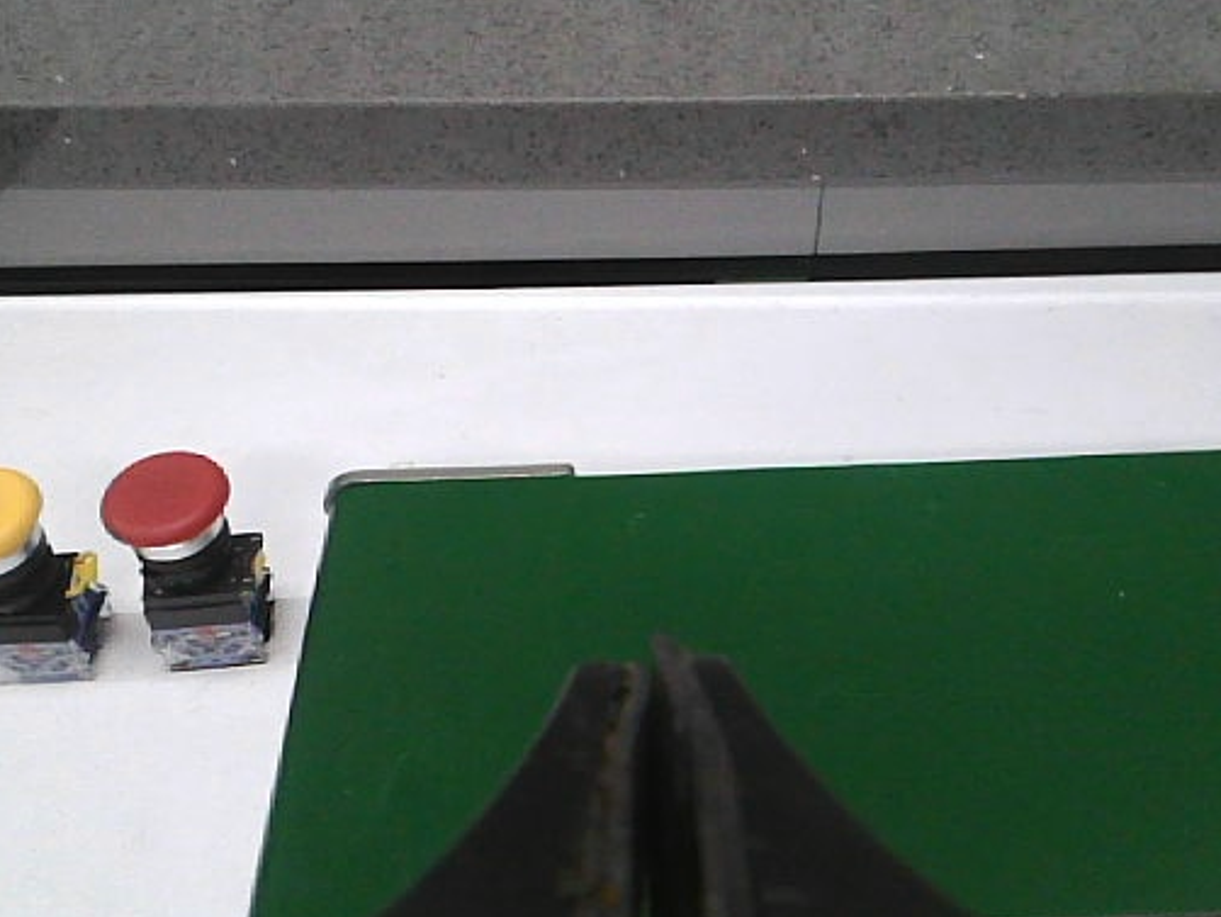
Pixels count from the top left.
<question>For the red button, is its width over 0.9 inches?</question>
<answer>yes</answer>
